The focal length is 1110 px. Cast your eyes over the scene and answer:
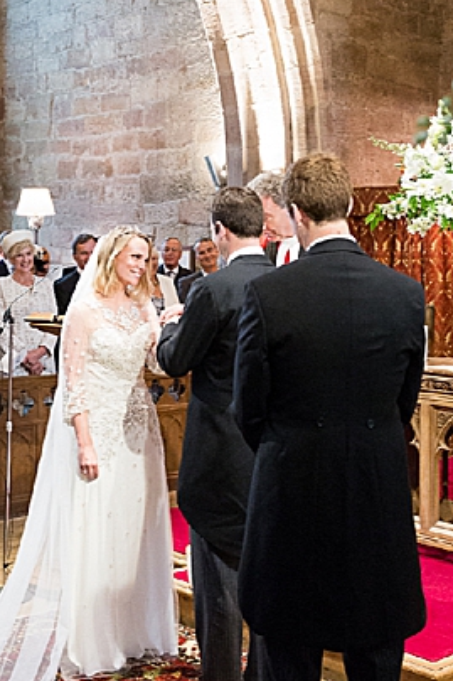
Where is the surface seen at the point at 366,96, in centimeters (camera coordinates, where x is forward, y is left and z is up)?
(885, -111, 194)

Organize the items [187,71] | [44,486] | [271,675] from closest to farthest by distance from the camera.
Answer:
[271,675] → [44,486] → [187,71]

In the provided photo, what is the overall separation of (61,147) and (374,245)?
4.24m

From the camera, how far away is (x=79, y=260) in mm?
7872

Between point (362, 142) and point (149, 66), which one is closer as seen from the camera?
point (362, 142)

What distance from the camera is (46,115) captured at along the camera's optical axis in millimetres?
11797

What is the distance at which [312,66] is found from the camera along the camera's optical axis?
8312 millimetres

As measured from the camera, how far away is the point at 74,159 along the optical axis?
37.9ft

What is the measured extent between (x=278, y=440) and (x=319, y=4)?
6411 millimetres

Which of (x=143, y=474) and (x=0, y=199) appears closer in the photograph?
(x=143, y=474)

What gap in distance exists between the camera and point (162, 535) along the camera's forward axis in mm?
4058

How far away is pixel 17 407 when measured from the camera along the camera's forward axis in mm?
6165

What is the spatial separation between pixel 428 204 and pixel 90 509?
217cm

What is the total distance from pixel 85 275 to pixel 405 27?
610cm

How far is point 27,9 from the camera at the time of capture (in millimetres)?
11859

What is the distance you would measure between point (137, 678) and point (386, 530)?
1662 mm

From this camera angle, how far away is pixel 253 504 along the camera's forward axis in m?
2.65

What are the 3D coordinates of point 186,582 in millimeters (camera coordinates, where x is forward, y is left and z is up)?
(4663, 170, -990)

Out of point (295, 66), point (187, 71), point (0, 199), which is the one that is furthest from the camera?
point (0, 199)

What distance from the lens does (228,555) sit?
3.43 m

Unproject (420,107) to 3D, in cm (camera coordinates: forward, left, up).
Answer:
(949, -164, 198)

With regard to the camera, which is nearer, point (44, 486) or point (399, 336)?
point (399, 336)

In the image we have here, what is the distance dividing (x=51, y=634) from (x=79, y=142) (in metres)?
8.35
